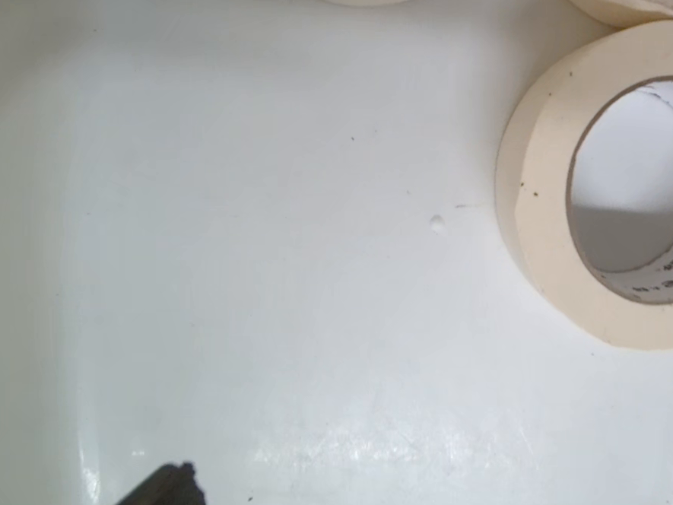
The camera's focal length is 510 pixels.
Of the surface at (x=556, y=193) and the surface at (x=326, y=326), the more distant from the viewpoint is the surface at (x=326, y=326).
Checking the surface at (x=553, y=77) against the surface at (x=111, y=461), the farther from the camera turns out to be the surface at (x=111, y=461).
The surface at (x=49, y=307) has a depth from the camera of 221 mm.
Relative to the camera, the surface at (x=293, y=391) sits at a depth of 229 mm.
The camera is separated from the surface at (x=274, y=103) by 204 mm.
Straight-line distance, the surface at (x=553, y=77) to the surface at (x=49, y=307): 204 mm.
